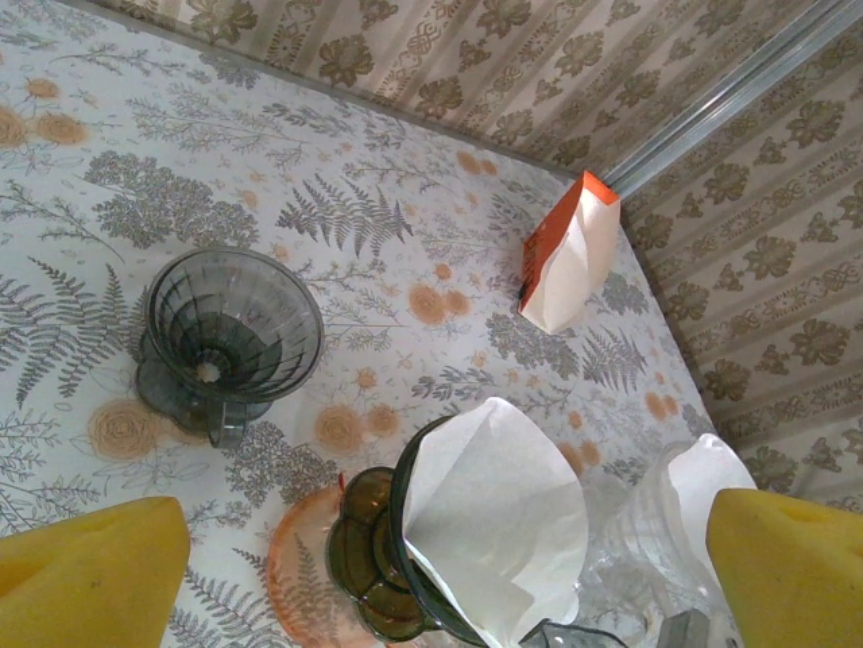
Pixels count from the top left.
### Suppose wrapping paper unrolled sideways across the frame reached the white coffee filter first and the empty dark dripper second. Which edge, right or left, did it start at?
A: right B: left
A

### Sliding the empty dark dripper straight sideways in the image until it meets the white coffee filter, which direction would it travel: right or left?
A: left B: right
B

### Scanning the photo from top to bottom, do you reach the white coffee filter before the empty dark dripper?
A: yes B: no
B

